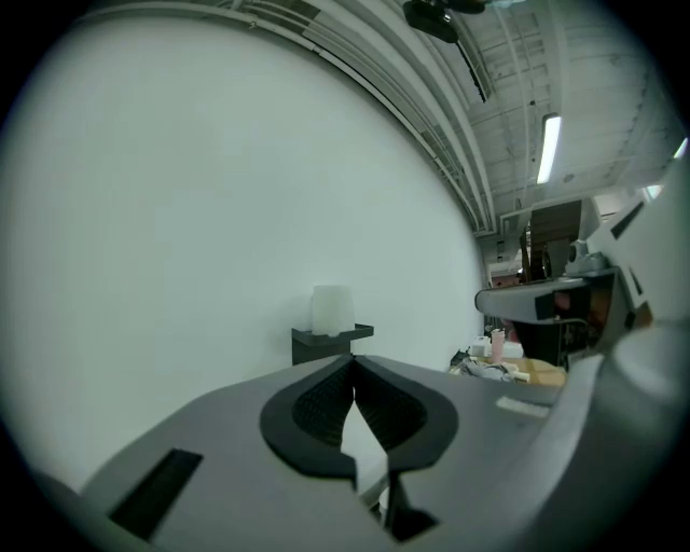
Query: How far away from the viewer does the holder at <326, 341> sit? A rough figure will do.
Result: 0.29 m
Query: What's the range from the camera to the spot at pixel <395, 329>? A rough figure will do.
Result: 0.59 m
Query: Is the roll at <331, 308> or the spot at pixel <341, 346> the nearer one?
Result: the roll at <331, 308>
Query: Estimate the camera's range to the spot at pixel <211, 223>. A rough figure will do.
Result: 0.26 m
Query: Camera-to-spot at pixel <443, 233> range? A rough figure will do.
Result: 1.20 m
